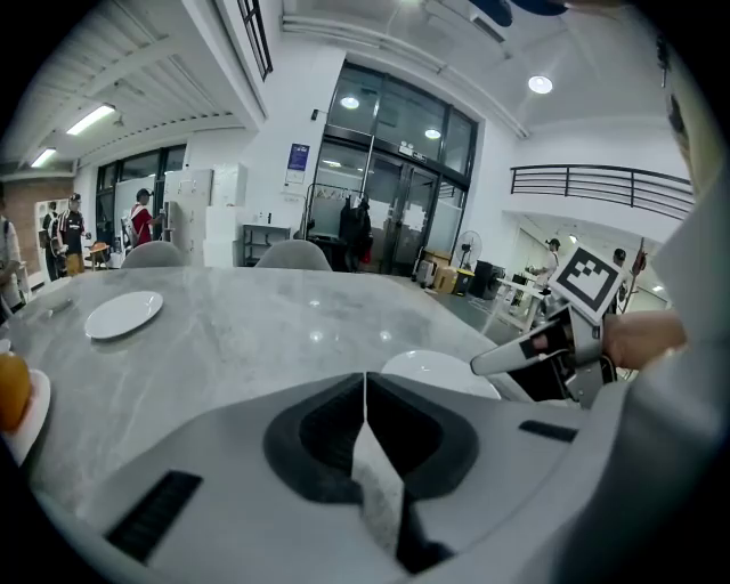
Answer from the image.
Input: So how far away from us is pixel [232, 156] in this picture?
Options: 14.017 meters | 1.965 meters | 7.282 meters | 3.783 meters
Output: 1.965 meters
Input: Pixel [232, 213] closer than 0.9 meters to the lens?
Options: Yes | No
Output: No
